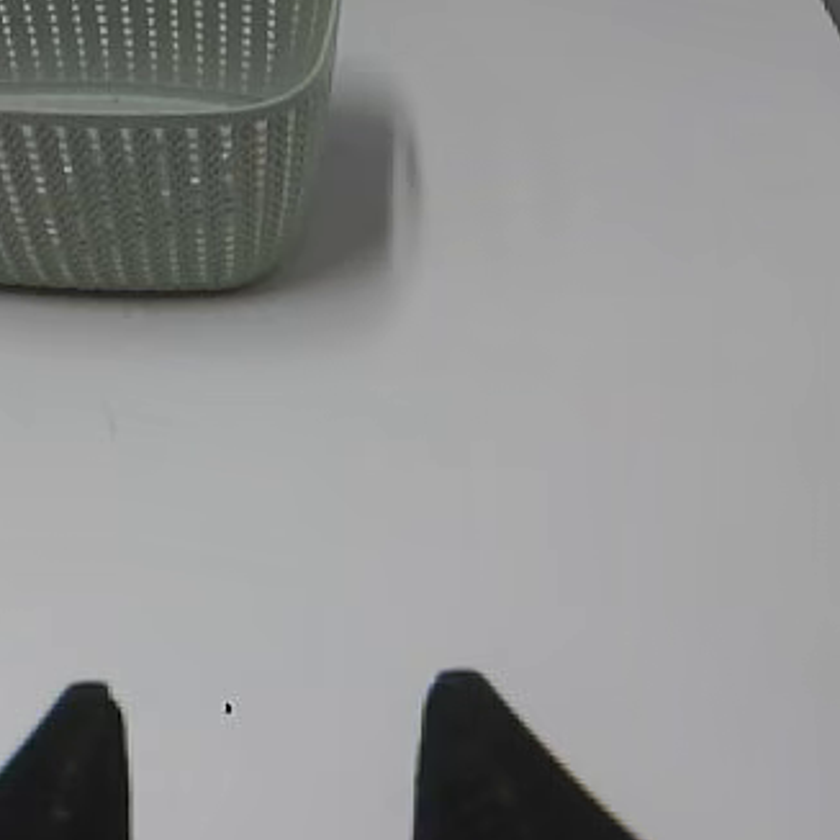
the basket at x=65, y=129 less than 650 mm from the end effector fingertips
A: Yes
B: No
A
